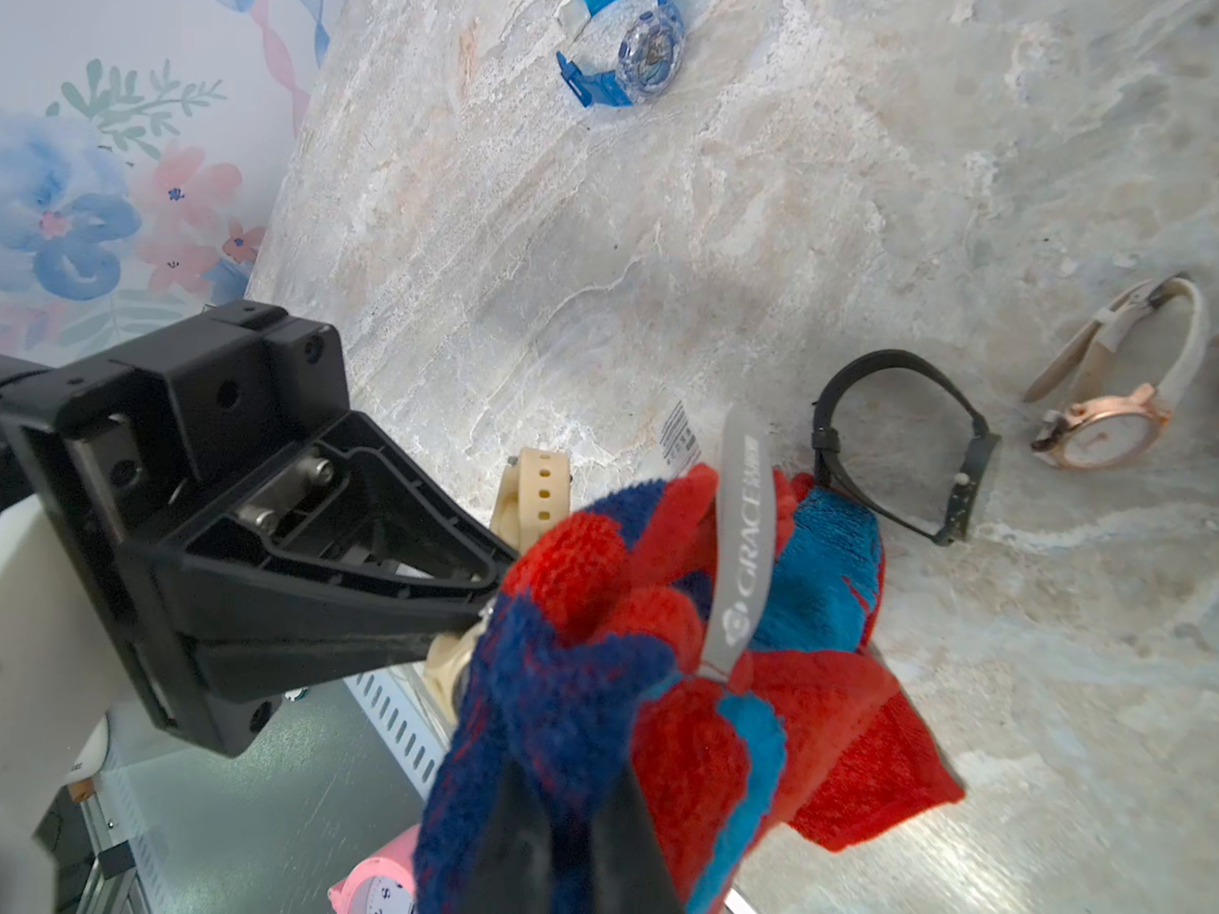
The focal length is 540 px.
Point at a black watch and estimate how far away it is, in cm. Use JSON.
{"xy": [830, 474], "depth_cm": 24.5}
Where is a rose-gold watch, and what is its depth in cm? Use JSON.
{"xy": [1103, 430], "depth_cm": 19.1}
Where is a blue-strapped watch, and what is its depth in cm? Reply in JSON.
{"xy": [654, 39], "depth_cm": 28.9}
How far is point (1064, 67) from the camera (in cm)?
21.7
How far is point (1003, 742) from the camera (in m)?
0.211
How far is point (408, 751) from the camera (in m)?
0.376
